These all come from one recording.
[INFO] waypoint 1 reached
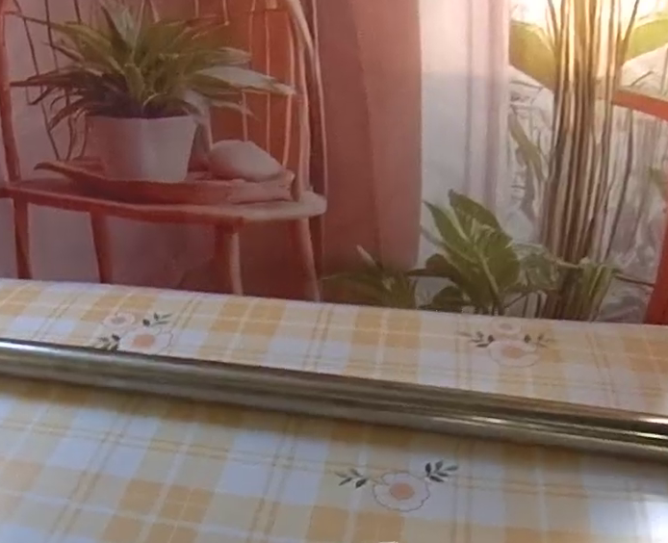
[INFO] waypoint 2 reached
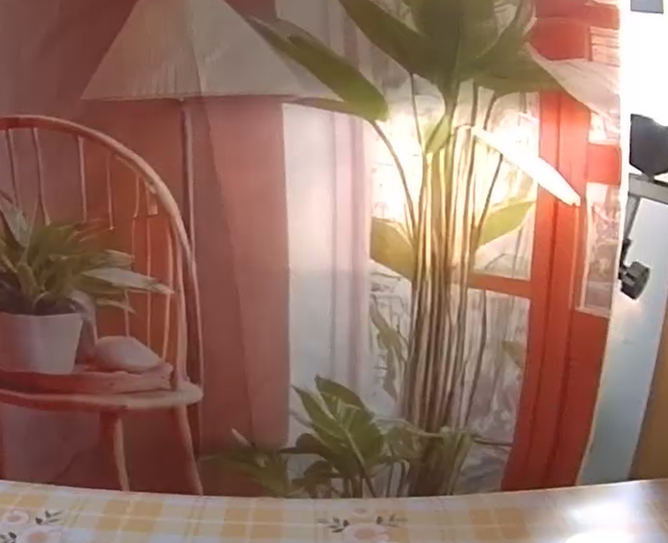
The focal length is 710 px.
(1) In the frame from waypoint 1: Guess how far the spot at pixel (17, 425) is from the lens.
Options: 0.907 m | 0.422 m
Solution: 0.422 m
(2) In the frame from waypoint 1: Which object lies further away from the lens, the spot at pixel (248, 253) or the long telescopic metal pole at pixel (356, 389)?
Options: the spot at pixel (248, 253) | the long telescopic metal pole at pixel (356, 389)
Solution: the spot at pixel (248, 253)
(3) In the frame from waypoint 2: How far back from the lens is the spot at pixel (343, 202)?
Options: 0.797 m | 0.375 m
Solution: 0.797 m
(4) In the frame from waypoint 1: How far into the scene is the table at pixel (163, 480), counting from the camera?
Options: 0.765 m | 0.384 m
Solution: 0.384 m
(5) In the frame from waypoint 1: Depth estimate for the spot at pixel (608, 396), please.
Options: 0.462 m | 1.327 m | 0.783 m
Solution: 0.462 m
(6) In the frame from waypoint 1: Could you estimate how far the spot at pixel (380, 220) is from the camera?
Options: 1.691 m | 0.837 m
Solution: 0.837 m
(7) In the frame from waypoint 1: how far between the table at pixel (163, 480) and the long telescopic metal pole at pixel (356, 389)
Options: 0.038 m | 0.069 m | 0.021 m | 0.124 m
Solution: 0.124 m
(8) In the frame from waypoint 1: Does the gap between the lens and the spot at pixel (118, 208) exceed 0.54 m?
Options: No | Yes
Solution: Yes
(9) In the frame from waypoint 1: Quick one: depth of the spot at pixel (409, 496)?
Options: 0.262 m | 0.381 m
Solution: 0.381 m
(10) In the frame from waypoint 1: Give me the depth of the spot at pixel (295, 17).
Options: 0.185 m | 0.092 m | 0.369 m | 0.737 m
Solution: 0.737 m
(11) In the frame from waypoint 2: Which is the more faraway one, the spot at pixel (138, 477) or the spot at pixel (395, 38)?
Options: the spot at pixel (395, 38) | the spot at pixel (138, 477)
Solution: the spot at pixel (138, 477)
